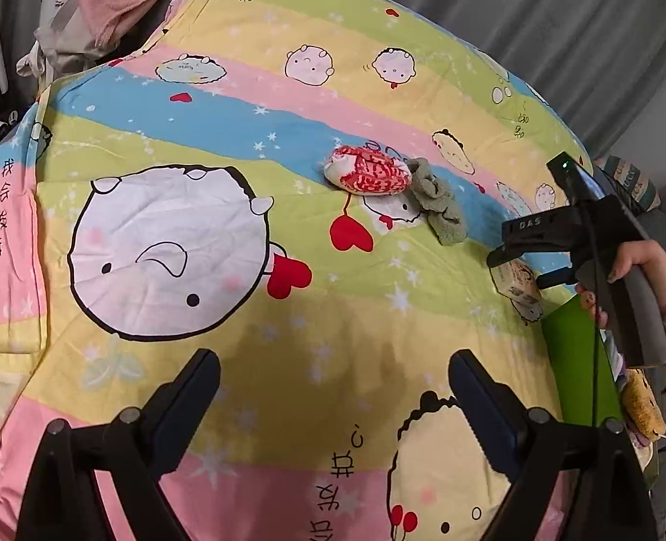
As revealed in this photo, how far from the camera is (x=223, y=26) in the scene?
0.330 metres

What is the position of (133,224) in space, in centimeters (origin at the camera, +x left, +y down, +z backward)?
(13.7, -3.2, -17.4)

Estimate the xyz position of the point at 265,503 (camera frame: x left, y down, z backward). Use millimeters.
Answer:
(35, 120, -118)

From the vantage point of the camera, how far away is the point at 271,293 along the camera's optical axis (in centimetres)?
19.5

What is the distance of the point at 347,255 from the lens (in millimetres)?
237

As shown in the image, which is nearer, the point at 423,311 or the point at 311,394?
the point at 311,394

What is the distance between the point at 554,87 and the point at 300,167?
1176 mm

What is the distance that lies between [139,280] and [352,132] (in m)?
0.305

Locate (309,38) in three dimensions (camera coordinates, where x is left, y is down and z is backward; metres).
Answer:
(0.037, -0.361, -0.367)

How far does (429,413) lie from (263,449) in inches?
4.49

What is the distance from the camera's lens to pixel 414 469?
0.513 ft

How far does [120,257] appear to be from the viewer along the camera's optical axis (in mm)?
159

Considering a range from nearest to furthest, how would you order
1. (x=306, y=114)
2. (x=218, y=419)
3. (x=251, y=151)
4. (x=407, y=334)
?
(x=218, y=419) < (x=407, y=334) < (x=251, y=151) < (x=306, y=114)

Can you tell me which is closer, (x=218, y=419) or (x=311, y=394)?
(x=218, y=419)

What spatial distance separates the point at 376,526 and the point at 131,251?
225mm

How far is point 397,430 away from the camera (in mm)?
169

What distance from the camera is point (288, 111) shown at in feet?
1.082

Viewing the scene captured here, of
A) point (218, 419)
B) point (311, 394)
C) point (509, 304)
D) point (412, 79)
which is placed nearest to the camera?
point (218, 419)

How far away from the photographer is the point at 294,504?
12.3 cm

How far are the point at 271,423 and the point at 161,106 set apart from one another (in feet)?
1.024

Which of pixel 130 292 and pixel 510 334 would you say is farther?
pixel 510 334

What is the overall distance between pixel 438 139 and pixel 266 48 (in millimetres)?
323

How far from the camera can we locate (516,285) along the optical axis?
0.921ft
